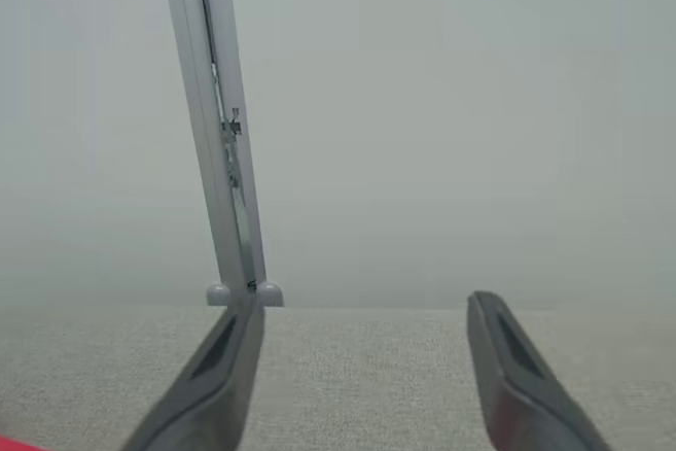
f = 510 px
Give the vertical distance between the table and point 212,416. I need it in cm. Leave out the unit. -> 17.4
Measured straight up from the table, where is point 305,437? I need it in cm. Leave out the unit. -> 0.0
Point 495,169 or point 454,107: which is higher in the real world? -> point 454,107
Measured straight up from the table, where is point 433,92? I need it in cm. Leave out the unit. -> 16.8
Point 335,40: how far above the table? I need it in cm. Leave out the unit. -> 22.6
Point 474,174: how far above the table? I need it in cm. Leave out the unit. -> 6.5
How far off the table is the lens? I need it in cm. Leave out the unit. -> 22.8
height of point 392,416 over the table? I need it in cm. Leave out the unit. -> 0.0
